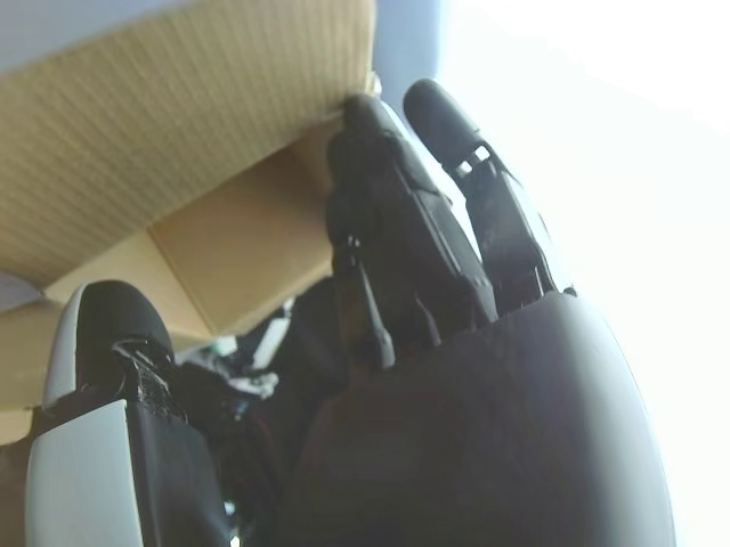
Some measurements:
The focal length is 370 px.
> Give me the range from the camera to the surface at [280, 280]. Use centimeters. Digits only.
32.6
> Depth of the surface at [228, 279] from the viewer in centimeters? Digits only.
31.8
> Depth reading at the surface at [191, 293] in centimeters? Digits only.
30.9
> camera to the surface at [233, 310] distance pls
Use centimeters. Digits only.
31.1
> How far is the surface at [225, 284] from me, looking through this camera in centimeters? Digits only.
31.7
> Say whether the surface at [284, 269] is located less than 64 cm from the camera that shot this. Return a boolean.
True
